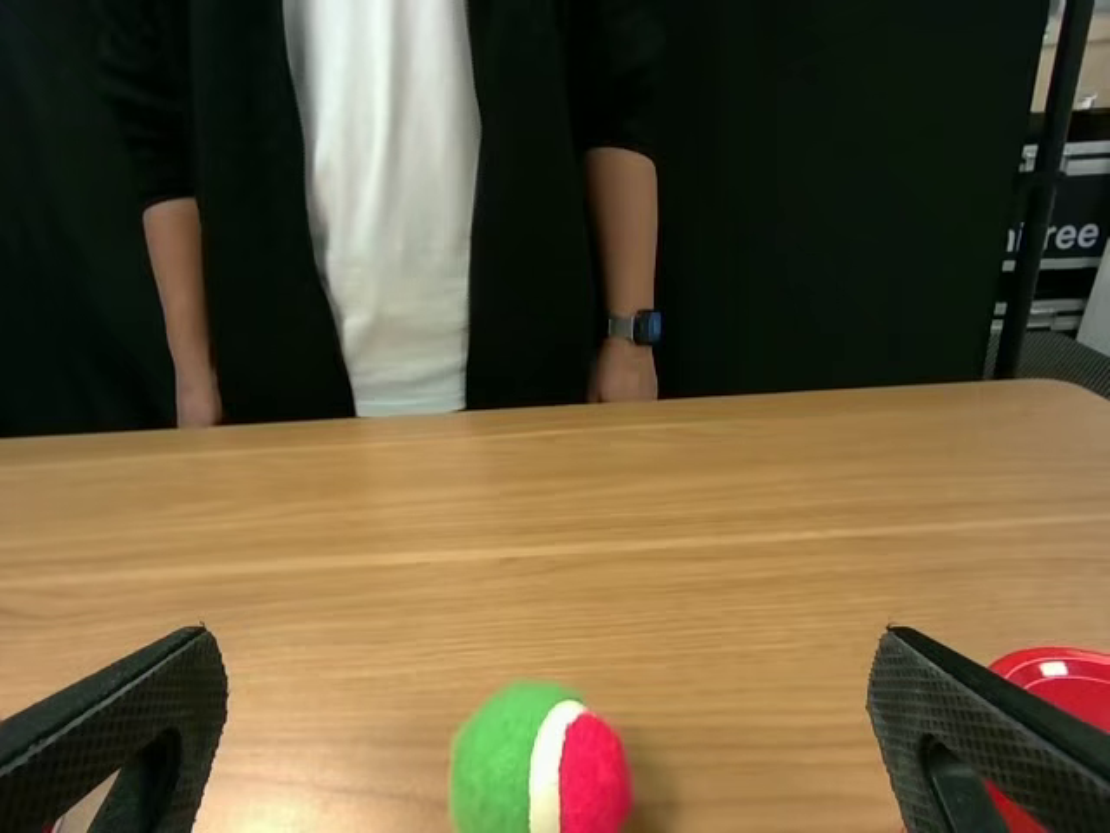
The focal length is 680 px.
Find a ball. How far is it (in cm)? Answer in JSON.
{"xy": [538, 764], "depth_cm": 22.1}
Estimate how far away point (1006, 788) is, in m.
0.067
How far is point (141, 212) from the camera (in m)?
0.760
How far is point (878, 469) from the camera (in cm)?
49.1
